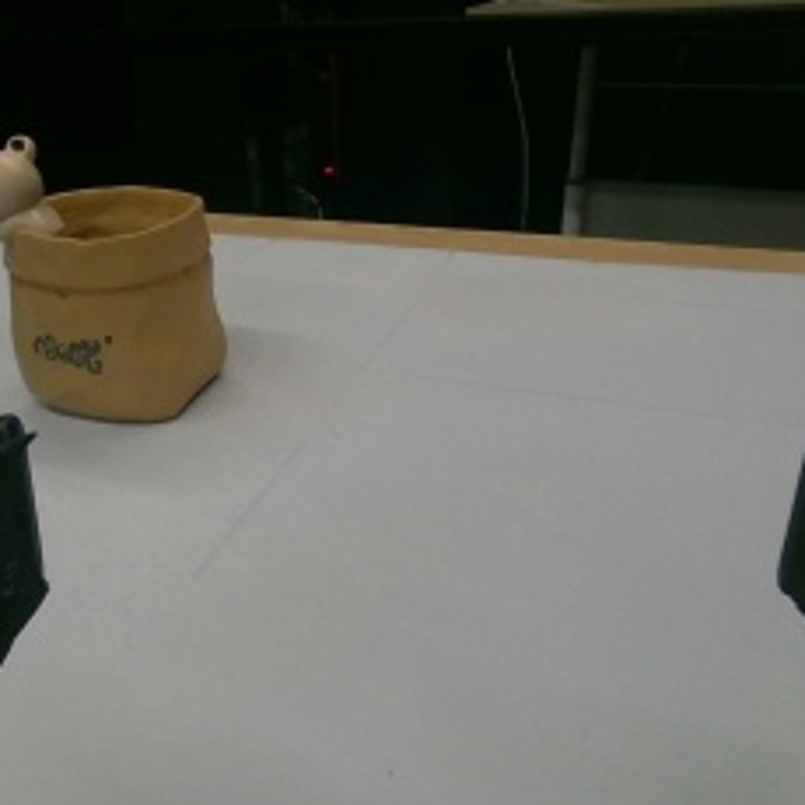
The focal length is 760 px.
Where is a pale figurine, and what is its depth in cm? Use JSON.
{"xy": [5, 180], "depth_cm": 26.7}
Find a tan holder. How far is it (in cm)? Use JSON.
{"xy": [117, 323], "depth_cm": 27.9}
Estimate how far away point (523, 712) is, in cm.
17.9
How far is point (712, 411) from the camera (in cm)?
28.5
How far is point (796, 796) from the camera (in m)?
0.157
